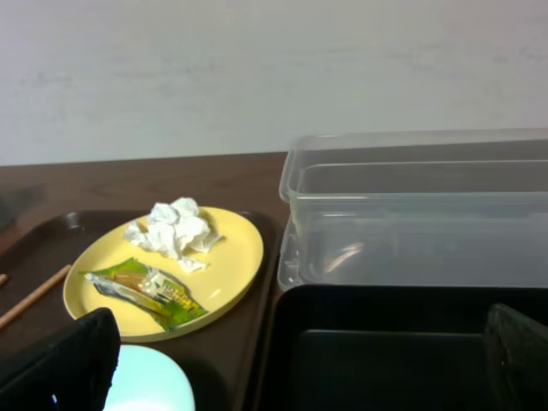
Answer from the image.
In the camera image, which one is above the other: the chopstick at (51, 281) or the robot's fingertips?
the chopstick at (51, 281)

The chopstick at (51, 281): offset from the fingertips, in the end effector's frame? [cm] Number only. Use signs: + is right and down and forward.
[-23.9, 14.8, 22.3]

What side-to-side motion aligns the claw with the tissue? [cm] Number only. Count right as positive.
-12.0

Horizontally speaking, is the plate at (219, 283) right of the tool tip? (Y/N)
N

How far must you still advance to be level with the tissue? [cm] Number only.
25.5

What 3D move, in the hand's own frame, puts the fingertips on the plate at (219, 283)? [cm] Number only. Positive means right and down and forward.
[-7.0, 14.1, 21.2]

